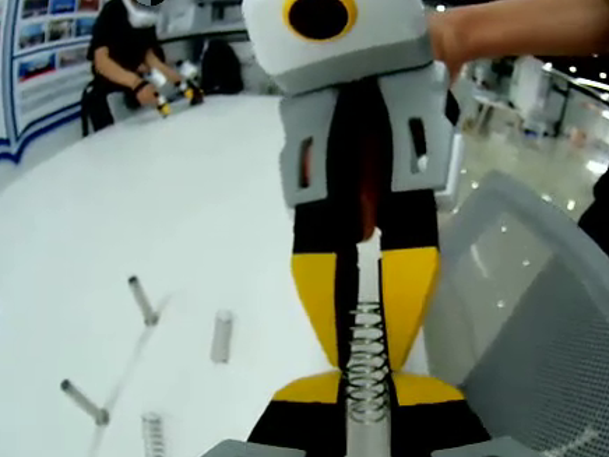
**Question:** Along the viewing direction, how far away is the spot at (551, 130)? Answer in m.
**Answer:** About 3.96m.

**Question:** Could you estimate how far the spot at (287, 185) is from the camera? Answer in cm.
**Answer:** About 13cm.

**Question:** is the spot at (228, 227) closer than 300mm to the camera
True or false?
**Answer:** False.

